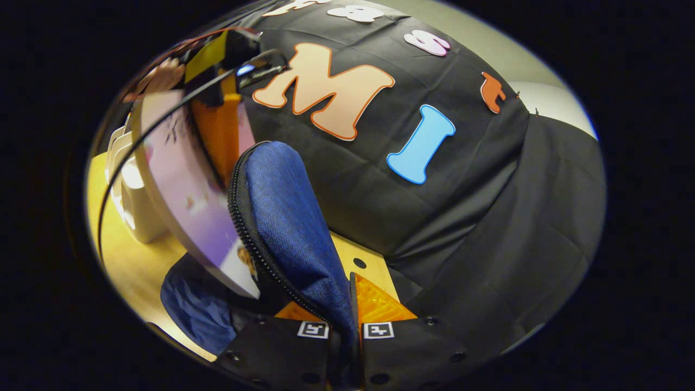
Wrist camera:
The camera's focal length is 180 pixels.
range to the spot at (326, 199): 55.3 cm
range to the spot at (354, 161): 50.4 cm
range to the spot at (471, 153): 51.1 cm
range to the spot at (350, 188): 53.8 cm
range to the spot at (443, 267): 65.7 cm
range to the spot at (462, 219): 60.4 cm
